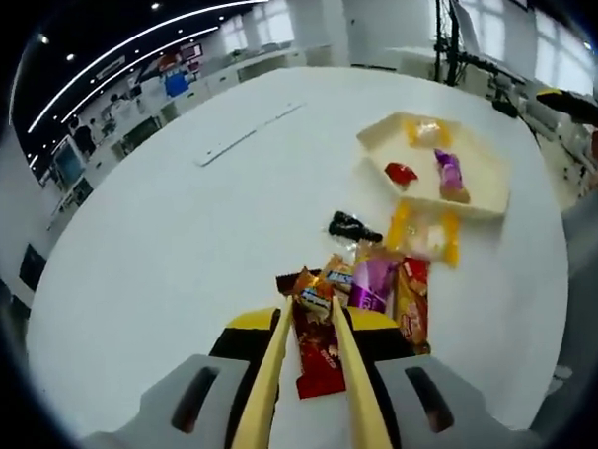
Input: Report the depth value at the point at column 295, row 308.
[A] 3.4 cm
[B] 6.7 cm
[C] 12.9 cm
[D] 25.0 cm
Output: [C] 12.9 cm
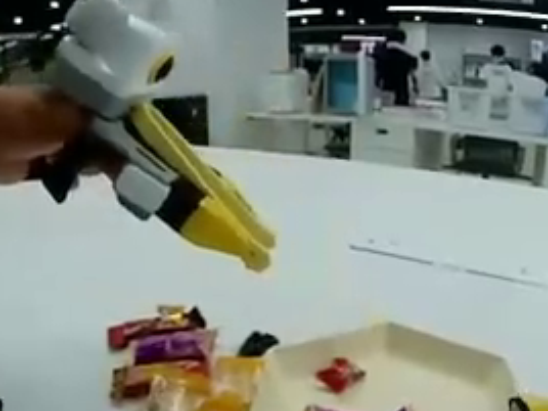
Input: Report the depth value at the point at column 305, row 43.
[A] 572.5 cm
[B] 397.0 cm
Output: [A] 572.5 cm
